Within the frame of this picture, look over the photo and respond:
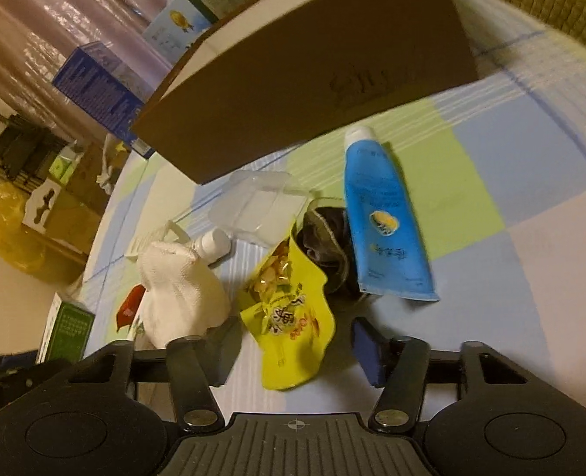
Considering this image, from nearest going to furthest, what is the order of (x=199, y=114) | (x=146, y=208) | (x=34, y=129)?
(x=199, y=114) < (x=146, y=208) < (x=34, y=129)

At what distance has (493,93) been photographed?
200 millimetres

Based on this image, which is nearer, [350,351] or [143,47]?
[350,351]

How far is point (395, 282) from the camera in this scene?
15.7 cm

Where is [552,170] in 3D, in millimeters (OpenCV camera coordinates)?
(154, -41, 145)

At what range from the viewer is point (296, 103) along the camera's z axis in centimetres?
27.2

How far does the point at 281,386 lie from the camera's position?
17.9cm

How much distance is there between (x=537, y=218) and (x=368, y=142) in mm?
124

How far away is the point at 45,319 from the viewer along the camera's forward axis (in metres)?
1.316

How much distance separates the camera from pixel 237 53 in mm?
231

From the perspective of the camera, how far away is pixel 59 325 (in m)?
0.183

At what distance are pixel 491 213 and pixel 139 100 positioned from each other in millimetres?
618

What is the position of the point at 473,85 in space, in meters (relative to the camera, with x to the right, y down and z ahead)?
(0.147, -0.126, 0.216)

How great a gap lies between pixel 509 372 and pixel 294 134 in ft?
0.917

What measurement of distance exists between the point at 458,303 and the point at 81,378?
0.535 feet

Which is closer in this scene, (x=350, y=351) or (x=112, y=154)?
(x=350, y=351)

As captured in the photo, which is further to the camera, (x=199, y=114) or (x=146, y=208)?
(x=146, y=208)

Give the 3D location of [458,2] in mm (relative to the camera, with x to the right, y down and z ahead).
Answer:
(206, -296, 288)

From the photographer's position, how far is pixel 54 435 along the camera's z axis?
0.131ft

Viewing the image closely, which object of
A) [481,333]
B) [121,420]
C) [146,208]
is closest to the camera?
[121,420]

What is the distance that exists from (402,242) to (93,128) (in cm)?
197.3

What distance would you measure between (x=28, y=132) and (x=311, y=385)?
2.219 m

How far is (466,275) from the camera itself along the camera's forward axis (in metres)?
0.154
